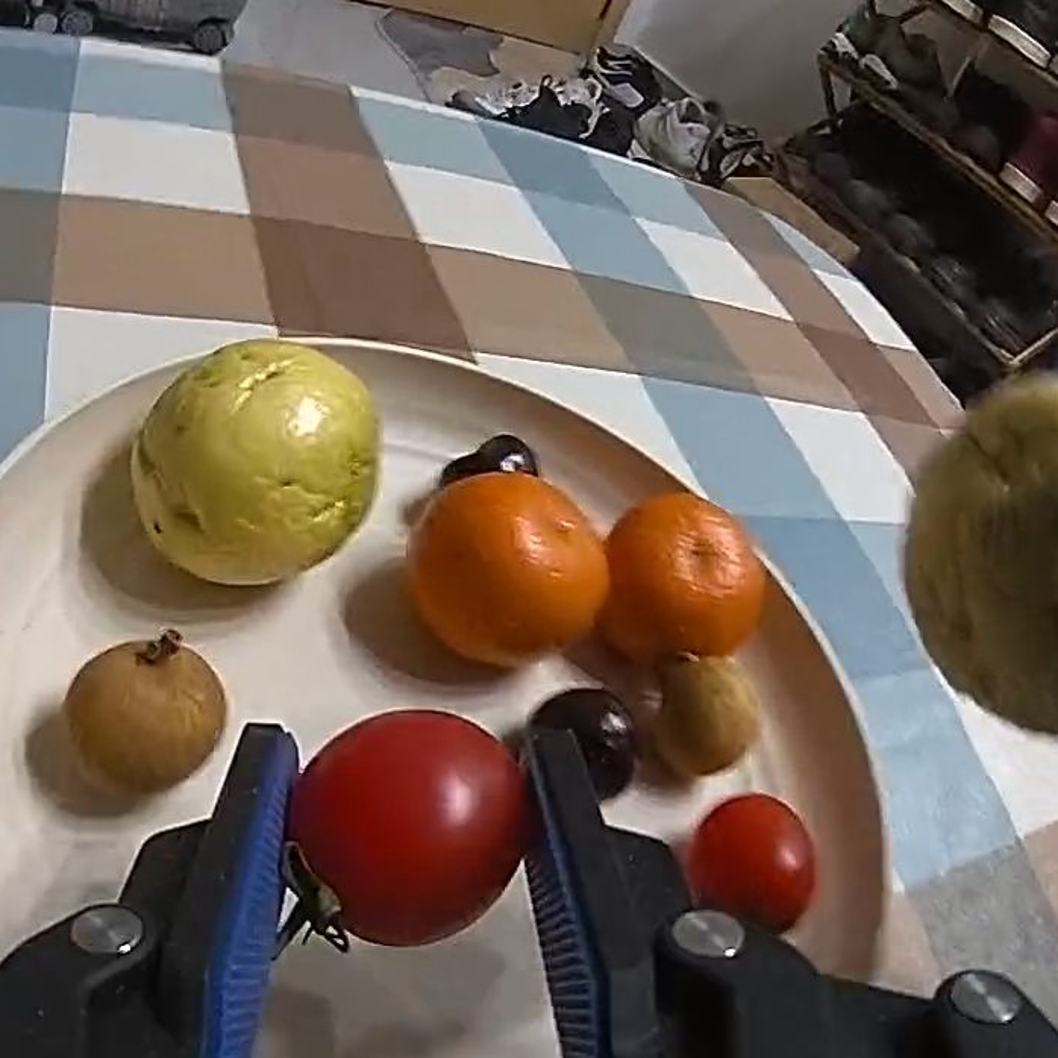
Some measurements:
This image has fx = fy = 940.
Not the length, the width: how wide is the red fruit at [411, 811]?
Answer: 3.0 cm
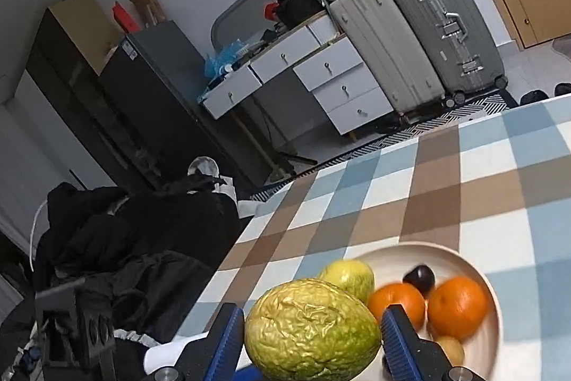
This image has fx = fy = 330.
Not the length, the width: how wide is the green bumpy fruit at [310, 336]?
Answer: 4.5 cm
